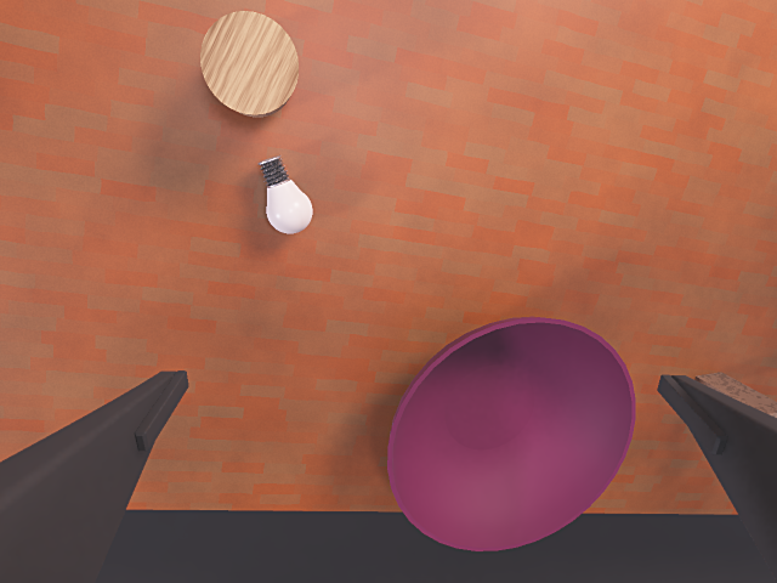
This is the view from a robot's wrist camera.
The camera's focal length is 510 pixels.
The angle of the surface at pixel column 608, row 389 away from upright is 29°.
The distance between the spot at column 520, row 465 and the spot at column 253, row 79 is 31.3 centimeters.
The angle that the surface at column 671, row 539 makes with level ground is 90°.
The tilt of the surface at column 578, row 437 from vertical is 44°.
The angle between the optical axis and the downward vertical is 22°.
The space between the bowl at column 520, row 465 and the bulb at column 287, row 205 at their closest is 10.6 centimeters.
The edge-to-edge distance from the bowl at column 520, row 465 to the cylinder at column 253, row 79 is 15.6 centimeters.
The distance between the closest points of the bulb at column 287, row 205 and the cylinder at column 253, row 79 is 2.1 centimeters.
